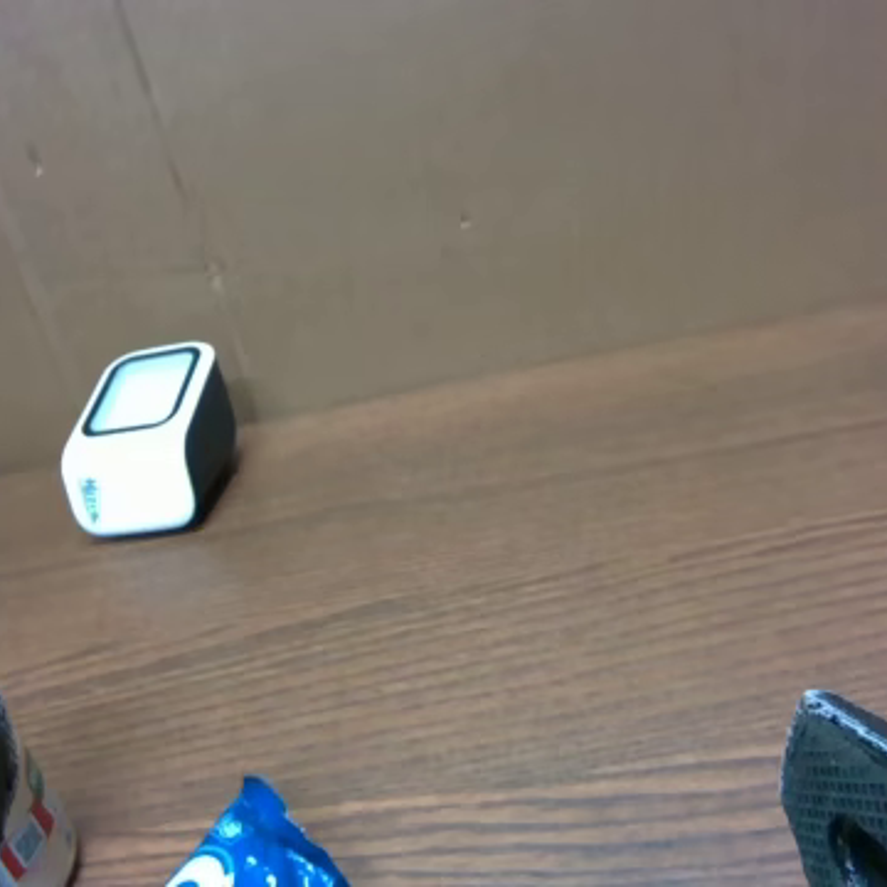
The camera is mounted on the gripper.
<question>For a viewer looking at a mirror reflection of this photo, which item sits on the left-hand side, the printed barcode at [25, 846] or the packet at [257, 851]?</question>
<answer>the packet</answer>
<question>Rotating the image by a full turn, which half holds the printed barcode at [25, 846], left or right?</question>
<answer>left</answer>
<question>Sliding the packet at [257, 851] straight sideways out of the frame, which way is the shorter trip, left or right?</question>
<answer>left</answer>
